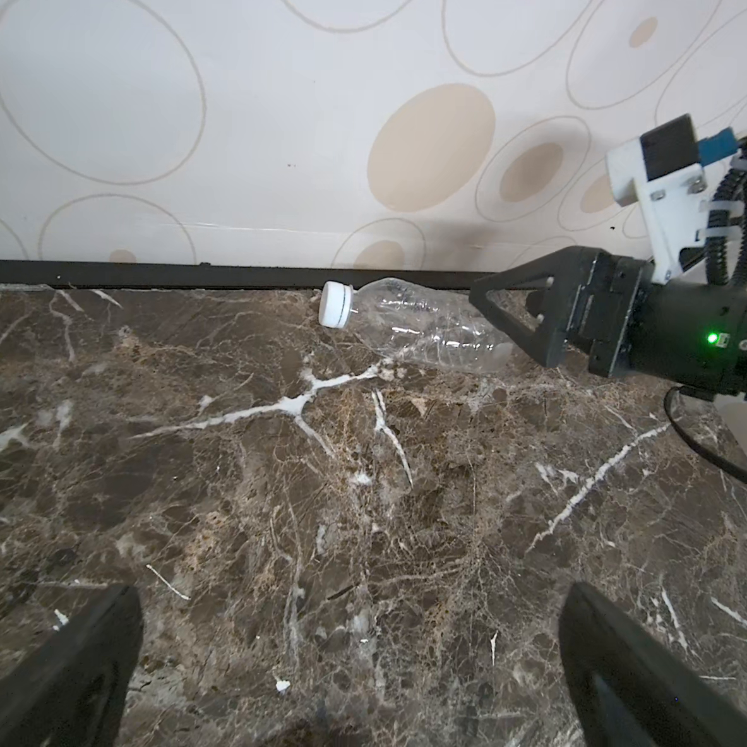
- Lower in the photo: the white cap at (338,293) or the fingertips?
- The fingertips are lower in the photo.
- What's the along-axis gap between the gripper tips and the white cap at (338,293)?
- Close to 9.7 inches.
